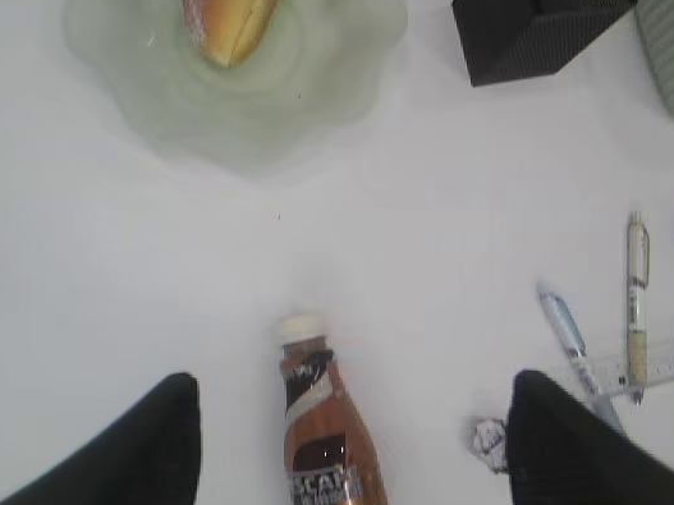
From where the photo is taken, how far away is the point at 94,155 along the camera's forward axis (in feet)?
1.438

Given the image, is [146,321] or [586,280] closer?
[146,321]

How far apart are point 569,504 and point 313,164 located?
1.269 feet

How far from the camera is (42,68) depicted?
441 mm

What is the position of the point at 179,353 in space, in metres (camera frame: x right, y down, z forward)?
(-0.106, 0.068, 0.428)

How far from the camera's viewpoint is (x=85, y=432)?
0.412m

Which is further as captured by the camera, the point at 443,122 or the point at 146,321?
the point at 443,122

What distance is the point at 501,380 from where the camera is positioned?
1.509 feet

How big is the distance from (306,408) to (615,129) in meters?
0.331

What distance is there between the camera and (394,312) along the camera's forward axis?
45.5 cm

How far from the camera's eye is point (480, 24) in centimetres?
45.6

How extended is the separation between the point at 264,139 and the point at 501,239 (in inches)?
7.60

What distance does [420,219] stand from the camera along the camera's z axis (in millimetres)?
468

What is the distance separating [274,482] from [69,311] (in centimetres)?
17.8

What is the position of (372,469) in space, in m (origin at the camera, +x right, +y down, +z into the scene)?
(0.022, 0.135, 0.392)

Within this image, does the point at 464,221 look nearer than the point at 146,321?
No

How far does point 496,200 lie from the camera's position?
1.575ft

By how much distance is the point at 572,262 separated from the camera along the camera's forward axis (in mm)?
482

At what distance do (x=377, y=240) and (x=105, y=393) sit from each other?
0.697ft

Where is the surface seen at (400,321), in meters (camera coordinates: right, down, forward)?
(0.046, 0.050, 0.455)

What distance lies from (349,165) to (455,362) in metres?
0.164
